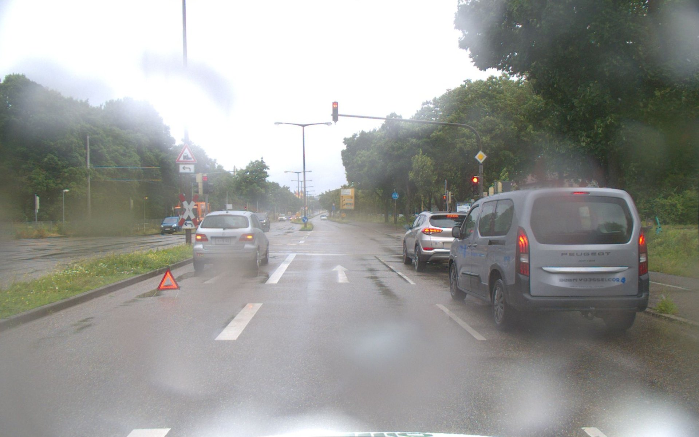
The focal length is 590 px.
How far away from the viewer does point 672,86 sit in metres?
16.1

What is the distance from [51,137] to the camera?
226 ft

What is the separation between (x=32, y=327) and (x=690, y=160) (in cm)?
1655

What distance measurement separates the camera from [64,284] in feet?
35.6

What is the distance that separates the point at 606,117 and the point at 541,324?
11.8 meters

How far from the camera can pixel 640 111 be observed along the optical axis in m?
16.3

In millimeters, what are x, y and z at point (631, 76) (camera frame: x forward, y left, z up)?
(16254, -7628, 3643)

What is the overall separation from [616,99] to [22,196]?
70215mm

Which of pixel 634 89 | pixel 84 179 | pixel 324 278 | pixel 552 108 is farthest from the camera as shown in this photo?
pixel 84 179

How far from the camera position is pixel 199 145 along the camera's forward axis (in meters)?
23.9

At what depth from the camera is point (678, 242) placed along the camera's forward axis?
2567cm

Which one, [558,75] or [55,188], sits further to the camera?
[55,188]

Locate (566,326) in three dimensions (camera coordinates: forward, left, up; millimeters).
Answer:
(7097, -2554, -1287)

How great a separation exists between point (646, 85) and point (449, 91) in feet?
151

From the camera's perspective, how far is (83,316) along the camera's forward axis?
8.89 m

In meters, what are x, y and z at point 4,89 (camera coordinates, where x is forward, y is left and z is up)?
(64.94, 38.80, 13.20)

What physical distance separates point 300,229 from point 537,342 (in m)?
51.4

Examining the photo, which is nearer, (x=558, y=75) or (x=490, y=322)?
(x=490, y=322)

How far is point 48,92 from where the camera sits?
7116 centimetres

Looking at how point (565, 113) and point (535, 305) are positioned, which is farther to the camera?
point (565, 113)

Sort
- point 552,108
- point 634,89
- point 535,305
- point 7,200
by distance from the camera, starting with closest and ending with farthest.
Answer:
point 535,305 → point 634,89 → point 552,108 → point 7,200

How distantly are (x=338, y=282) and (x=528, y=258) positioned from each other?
246 inches

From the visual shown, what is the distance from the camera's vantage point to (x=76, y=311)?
9.45 metres
